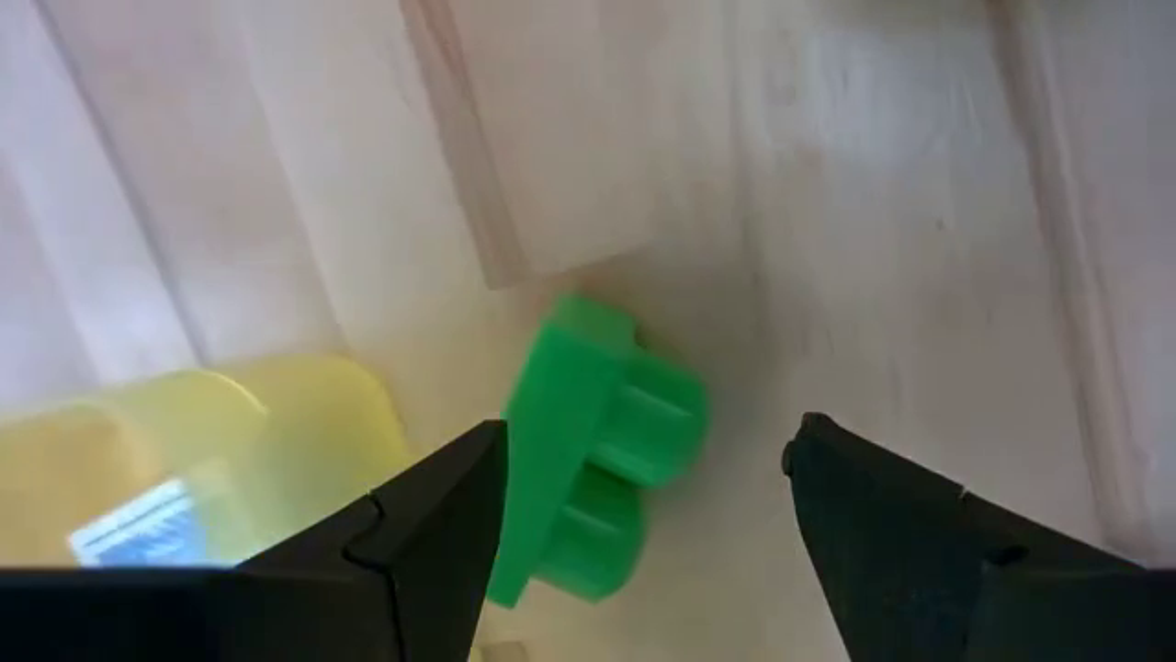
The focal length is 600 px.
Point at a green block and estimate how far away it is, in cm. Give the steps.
Pixel: (607, 410)
Endpoints: (540, 577), (638, 345)
Size in pixels = √((638 − 540)² + (577 − 345)²) = 252 px
True size ≈ 5.2 cm
Depth = focal length × true size / size in pixels = 600 × 5.2 / 252 = 12.4 cm
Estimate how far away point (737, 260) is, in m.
0.130
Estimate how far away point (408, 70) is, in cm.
13.8
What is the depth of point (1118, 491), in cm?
12.2
